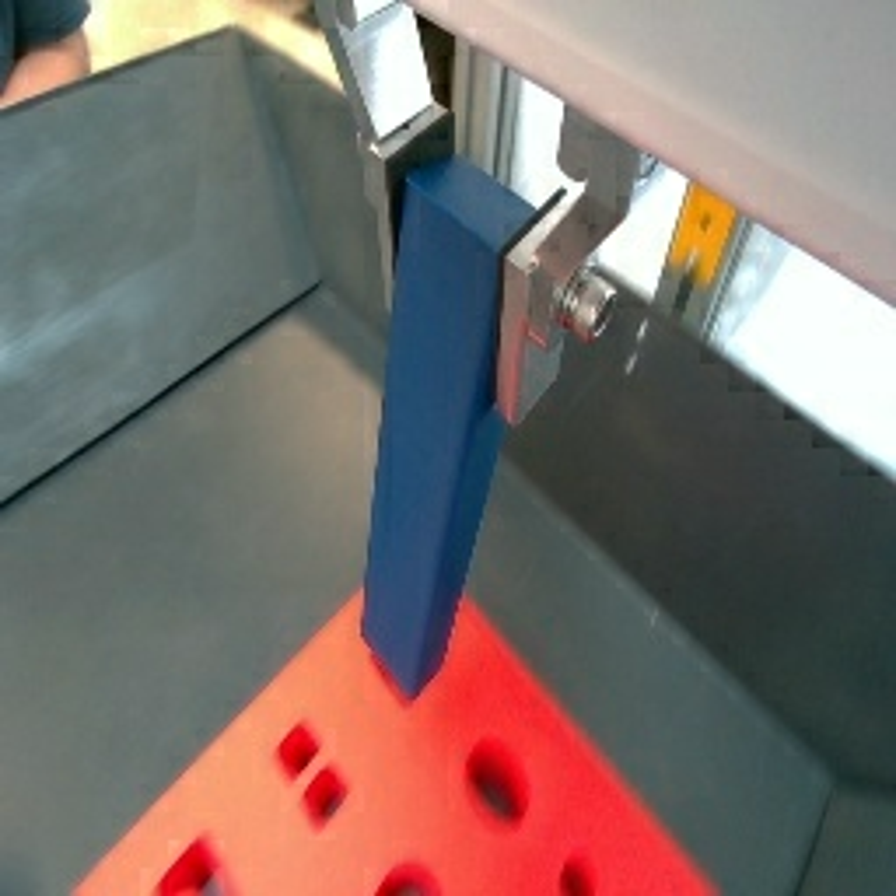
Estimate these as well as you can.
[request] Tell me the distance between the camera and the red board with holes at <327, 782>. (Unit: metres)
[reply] From where the picture was taken, the red board with holes at <327, 782> is about 0.303 meters away.
